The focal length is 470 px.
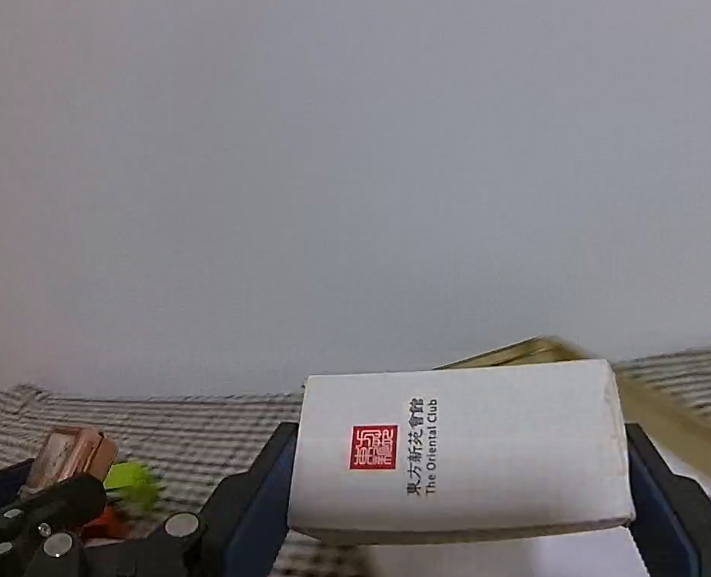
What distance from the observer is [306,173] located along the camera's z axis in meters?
0.399

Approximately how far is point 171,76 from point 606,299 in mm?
455

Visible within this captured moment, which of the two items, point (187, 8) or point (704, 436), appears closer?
point (704, 436)

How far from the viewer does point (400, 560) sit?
0.726 feet

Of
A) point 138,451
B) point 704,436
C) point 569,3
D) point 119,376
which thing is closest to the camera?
point 704,436

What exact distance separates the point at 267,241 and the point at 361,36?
19.7cm

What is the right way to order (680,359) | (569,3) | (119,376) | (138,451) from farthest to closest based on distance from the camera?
(119,376) > (138,451) > (680,359) > (569,3)

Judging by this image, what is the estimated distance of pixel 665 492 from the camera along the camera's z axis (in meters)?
0.069

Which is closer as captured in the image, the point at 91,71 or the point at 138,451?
the point at 138,451

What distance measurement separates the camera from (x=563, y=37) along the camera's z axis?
0.312m

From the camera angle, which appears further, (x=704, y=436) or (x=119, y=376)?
(x=119, y=376)

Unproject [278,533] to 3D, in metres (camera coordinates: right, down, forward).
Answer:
(-0.019, 0.052, 0.092)

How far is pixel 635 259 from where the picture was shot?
353 mm

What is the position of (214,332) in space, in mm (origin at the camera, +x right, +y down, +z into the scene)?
(-146, 43, 469)

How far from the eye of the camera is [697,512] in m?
0.061

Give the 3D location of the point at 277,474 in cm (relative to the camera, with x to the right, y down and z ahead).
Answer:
(-1.8, 4.0, 9.8)

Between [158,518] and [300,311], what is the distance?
0.737 feet

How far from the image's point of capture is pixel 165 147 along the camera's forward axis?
42.5cm

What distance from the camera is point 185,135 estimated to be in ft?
1.365

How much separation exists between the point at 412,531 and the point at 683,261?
1.249 ft

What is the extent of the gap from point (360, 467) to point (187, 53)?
1.386 feet

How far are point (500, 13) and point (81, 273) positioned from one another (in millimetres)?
515

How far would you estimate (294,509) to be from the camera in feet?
0.324
